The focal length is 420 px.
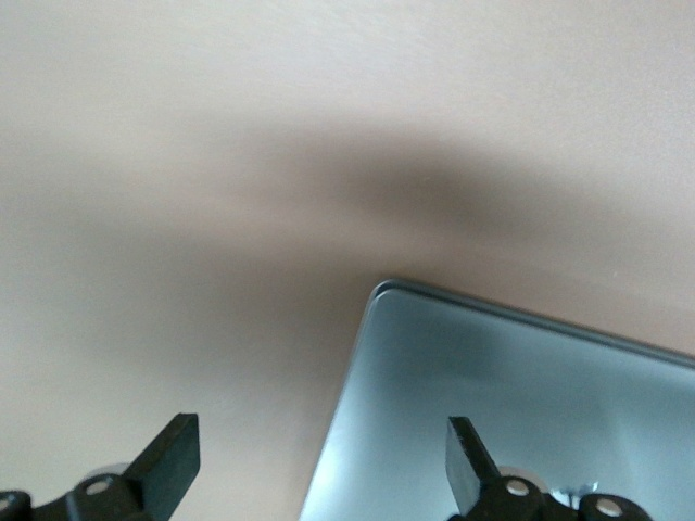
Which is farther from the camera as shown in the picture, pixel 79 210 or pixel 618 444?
pixel 618 444

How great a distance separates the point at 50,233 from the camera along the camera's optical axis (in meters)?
0.214

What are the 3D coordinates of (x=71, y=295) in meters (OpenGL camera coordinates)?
(-0.153, -0.017, -0.229)

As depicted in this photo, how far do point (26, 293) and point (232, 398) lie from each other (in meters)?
0.127

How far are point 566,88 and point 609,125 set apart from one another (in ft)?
0.085

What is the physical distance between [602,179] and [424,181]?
80mm

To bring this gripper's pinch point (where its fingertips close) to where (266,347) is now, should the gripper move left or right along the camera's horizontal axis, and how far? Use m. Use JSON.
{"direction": "left", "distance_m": 0.037}

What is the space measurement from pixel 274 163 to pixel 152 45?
6.9 cm

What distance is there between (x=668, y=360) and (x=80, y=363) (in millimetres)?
329

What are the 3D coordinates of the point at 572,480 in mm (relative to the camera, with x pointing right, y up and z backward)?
(136, -131, -255)

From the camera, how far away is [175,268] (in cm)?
21.8

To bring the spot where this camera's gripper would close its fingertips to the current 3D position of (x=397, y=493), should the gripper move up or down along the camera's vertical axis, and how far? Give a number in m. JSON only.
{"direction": "down", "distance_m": 0.084}

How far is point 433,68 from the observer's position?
0.175 m

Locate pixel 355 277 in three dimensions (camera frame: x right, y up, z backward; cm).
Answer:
(0.2, -0.6, -21.5)

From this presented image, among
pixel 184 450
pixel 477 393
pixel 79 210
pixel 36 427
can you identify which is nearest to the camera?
pixel 184 450

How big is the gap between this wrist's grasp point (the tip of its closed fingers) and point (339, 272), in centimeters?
7.7

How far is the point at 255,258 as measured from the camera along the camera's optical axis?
0.701ft

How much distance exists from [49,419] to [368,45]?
0.290m

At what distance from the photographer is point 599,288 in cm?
21.0

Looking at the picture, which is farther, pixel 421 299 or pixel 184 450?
pixel 421 299

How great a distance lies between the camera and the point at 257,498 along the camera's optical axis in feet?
0.932

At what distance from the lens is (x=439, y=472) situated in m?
0.258

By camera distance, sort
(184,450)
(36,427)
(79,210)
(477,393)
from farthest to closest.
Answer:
(36,427), (477,393), (79,210), (184,450)

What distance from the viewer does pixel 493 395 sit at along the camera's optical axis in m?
0.232

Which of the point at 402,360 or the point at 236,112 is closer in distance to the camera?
the point at 236,112

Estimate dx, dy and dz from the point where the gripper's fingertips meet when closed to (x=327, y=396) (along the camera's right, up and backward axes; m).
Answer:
(-0.003, -0.015, -0.082)

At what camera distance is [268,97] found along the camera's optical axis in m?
0.183
